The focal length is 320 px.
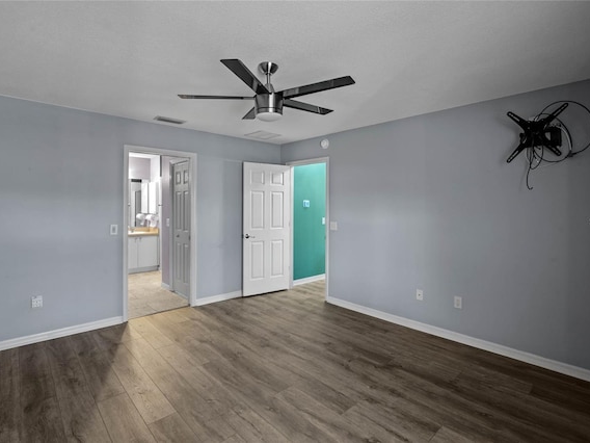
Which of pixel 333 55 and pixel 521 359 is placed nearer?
pixel 333 55

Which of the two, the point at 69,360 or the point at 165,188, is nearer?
the point at 69,360

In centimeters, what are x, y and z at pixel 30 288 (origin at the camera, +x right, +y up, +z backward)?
(-284, -72, -346)

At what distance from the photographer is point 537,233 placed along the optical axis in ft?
10.1

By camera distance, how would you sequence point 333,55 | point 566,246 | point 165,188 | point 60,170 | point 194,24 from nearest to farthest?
point 194,24 → point 333,55 → point 566,246 → point 60,170 → point 165,188

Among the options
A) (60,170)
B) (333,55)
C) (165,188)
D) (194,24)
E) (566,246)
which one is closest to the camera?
(194,24)

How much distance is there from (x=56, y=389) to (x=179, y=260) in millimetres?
2806

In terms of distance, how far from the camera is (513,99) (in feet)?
10.5

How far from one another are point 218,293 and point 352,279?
6.80 ft

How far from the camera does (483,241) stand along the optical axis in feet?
11.2

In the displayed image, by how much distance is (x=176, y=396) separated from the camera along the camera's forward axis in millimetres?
2521

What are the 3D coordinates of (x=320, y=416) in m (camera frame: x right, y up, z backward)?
(0.18, -1.39, -2.31)

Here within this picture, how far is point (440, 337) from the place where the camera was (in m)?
3.72

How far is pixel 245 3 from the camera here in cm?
178

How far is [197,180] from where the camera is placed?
4765 millimetres

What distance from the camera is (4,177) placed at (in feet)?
10.9

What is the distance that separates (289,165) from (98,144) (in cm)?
289

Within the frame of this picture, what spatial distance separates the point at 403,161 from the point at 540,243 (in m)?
1.70

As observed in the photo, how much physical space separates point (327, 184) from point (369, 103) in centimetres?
170

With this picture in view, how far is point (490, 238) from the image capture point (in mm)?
3370

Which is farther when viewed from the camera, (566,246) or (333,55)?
(566,246)

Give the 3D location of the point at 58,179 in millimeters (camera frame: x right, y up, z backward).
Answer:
(-2651, 473, -3614)

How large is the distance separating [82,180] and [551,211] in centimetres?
494
